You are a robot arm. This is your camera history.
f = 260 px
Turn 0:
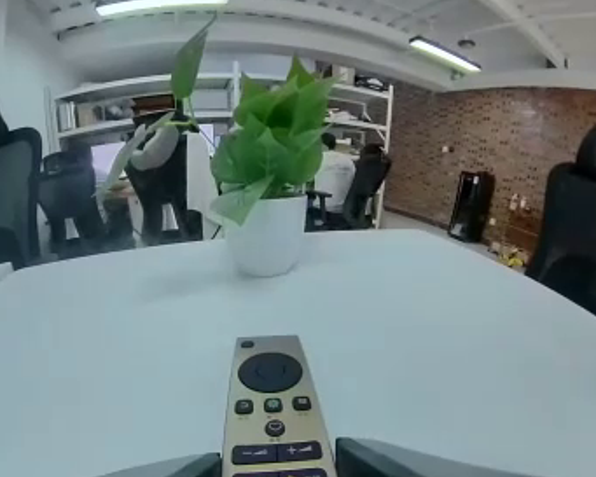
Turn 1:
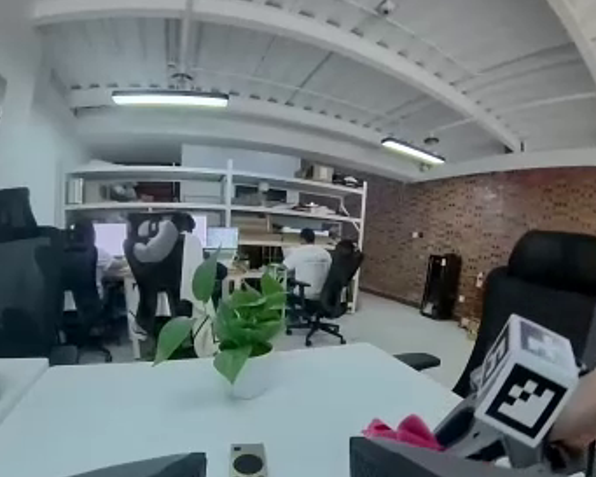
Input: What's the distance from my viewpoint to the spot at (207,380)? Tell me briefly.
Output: 0.42 m from the camera.
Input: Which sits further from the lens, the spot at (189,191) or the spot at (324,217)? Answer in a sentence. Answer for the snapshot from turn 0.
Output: My answer is the spot at (324,217).
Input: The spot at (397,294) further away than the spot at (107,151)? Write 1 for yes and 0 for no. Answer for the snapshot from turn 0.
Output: 0
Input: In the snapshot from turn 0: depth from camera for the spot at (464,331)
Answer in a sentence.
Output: It's 0.20 m away.
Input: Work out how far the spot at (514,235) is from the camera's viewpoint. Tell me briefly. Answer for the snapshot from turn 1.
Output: 3.60 m, roughly.
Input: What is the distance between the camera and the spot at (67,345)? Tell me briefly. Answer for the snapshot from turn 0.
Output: Close to 0.15 m.
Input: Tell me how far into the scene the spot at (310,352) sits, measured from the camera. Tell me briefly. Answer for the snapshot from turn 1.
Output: 0.61 m, roughly.
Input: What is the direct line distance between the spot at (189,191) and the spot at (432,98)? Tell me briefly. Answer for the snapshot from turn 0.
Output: Looks like 5.17 m.
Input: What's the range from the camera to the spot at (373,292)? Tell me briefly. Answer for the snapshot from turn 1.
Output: Maybe 5.81 m.
